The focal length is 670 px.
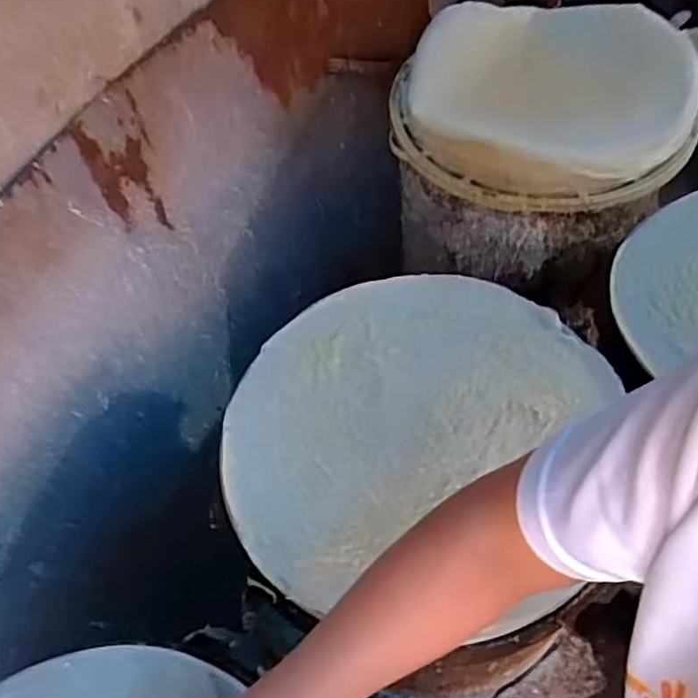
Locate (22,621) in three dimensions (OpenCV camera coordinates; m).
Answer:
(-0.391, 0.327, 0.798)

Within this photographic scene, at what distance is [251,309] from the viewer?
3.586 feet

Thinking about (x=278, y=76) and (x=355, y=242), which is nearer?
(x=278, y=76)

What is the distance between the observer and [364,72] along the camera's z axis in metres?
1.073

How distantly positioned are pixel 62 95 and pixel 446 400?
542 millimetres

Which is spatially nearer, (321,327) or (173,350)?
(321,327)

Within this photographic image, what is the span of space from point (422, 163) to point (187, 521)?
640 millimetres

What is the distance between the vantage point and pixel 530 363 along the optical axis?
653 mm

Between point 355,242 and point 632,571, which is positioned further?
point 355,242

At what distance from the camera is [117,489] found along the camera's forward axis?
935mm

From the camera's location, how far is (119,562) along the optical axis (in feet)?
3.125

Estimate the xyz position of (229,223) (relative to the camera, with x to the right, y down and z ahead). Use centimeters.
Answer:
(-18.3, -19.2, 103.1)

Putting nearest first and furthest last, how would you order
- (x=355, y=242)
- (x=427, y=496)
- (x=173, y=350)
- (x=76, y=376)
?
(x=427, y=496), (x=76, y=376), (x=173, y=350), (x=355, y=242)

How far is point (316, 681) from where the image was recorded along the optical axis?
0.398 metres

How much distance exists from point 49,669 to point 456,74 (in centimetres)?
84.2

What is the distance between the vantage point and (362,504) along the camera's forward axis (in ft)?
1.913

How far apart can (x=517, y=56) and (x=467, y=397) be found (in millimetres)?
571

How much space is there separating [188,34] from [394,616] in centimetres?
75.7

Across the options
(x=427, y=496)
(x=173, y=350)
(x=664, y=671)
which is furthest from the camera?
(x=173, y=350)

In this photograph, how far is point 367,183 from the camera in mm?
1178

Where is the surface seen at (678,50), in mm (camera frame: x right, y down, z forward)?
(451, -407, 912)

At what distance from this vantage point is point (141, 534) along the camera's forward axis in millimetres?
984

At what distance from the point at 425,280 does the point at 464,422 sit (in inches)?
7.07
